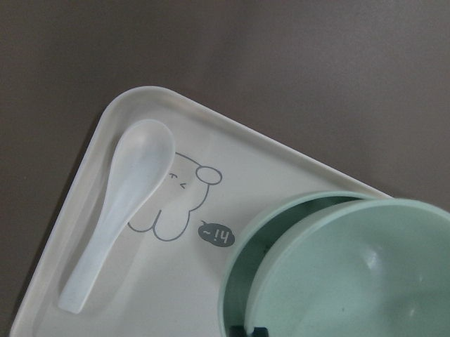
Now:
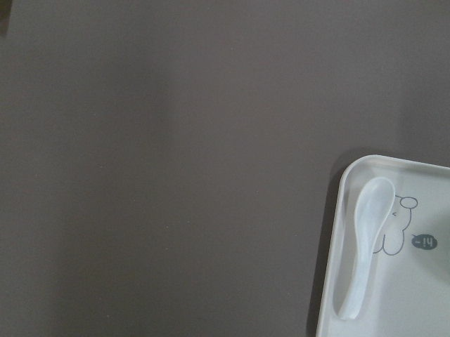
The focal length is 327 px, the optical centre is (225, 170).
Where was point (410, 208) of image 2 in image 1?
[208, 184]
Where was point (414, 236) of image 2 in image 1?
[204, 223]
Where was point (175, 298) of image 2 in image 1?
out of view
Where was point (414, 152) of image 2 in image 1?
[238, 105]
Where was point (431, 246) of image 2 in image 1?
[225, 242]
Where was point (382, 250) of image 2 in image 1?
[151, 230]
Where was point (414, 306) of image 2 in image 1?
[178, 315]
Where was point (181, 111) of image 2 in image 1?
out of view
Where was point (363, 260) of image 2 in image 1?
[102, 236]
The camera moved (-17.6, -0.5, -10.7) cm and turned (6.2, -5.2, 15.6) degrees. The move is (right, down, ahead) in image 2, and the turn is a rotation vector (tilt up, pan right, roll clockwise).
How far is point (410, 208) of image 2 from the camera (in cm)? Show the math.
Same point in image 1: (208, 184)
Lens distortion: small
With the camera's turn undone = (208, 184) rotated by (-6.2, 5.2, -15.6) degrees = (247, 219)
Parallax in x = 247 - 410 = -163 px
Pixels from centre = 247 - 225 = 22 px
Depth = (focal length * move right - pixels from centre * move ahead) / parallax = (327 * (-17.6) - 22 * (-10.7)) / (-163) = (-5755.2 - (-235.4)) / (-163) = -5519.8 / (-163) = 33.9 cm
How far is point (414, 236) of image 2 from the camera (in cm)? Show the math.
Same point in image 1: (204, 223)
Lens distortion: small
With the camera's turn undone = (204, 223) rotated by (-6.2, 5.2, -15.6) degrees = (253, 259)
Parallax in x = 253 - 414 = -161 px
Pixels from centre = 253 - 225 = 28 px
Depth = (focal length * move right - pixels from centre * move ahead) / parallax = (327 * (-17.6) - 28 * (-10.7)) / (-161) = (-5755.2 - (-299.6)) / (-161) = -5455.6 / (-161) = 33.9 cm
